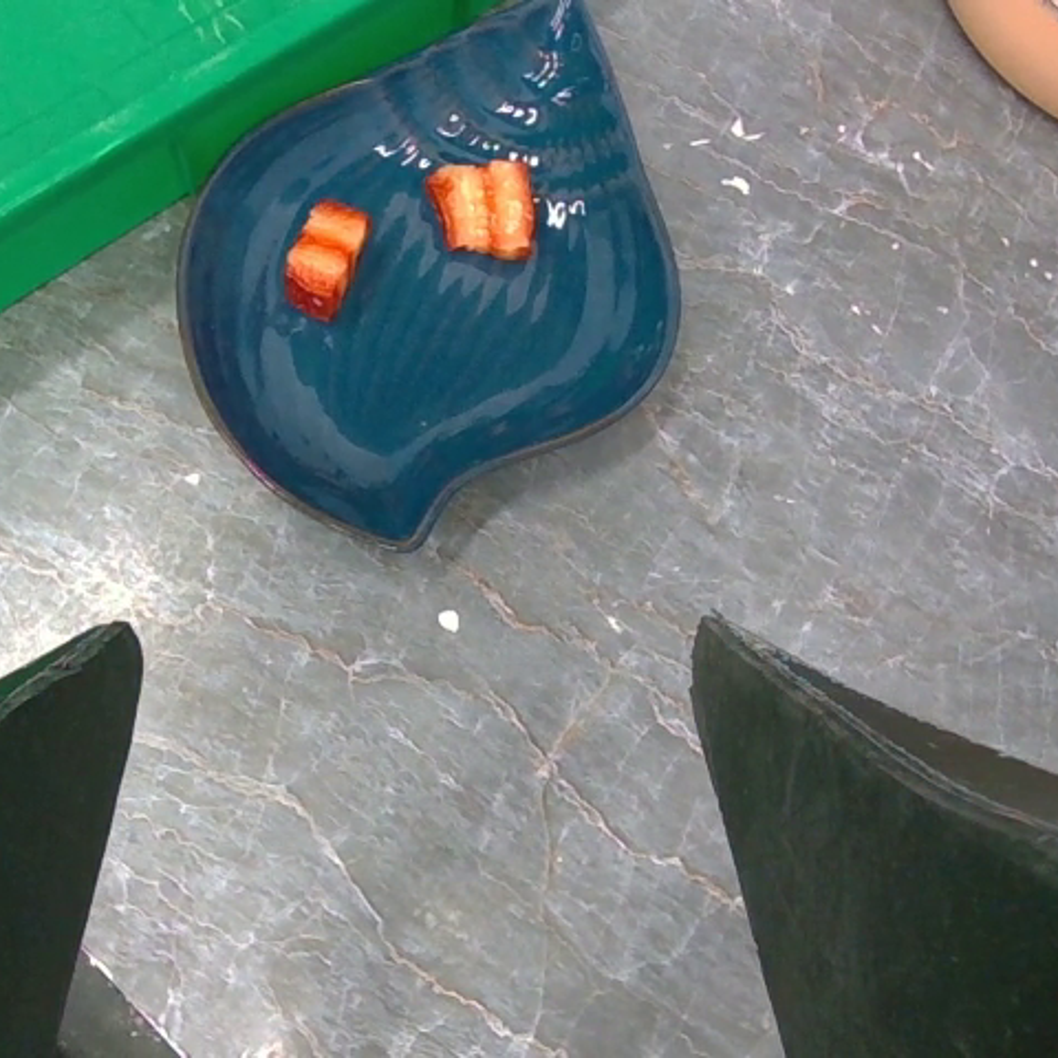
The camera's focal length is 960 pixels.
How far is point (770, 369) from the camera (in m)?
0.346
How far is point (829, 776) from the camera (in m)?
0.100
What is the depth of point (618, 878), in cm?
29.9
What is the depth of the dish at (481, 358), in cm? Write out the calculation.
Actual size ≈ 16.7 cm
Edge pixels: (202, 400), (648, 188)
Size in pixels = √((648 − 202)² + (400 − 188)²) = 494 px
Depth = focal length × actual size / size in pixels = 960 × 16.7 / 494 = 32.5 cm
